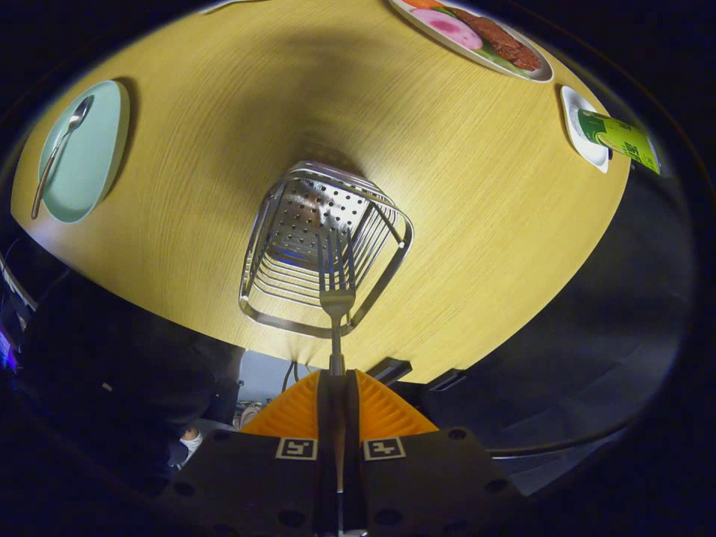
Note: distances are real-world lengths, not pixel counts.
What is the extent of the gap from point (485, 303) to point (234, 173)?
338 millimetres

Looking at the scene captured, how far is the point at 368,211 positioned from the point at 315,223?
47mm

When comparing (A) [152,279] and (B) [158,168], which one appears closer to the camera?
(B) [158,168]

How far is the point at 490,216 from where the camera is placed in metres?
0.23

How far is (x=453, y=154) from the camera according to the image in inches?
7.32

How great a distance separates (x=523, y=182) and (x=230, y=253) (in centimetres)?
32.0

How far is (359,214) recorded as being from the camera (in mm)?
209

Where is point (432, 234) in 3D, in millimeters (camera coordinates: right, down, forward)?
(73, -38, 230)

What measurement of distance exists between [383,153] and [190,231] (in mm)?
195

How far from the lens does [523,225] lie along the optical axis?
0.24 m

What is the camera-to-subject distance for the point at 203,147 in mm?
153

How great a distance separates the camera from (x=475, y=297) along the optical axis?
29.0 centimetres

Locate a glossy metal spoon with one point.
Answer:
(58, 148)

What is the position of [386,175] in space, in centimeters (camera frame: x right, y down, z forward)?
(2.5, -9.0, 19.3)

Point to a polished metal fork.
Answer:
(336, 288)

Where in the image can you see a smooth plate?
(100, 159)

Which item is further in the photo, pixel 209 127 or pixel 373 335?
pixel 373 335

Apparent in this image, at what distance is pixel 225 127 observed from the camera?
0.15 meters

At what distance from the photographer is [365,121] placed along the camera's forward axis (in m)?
0.16

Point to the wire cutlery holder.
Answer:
[319,246]

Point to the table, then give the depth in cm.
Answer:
(454, 224), 22.6 cm

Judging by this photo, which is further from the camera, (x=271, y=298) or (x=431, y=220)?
(x=271, y=298)
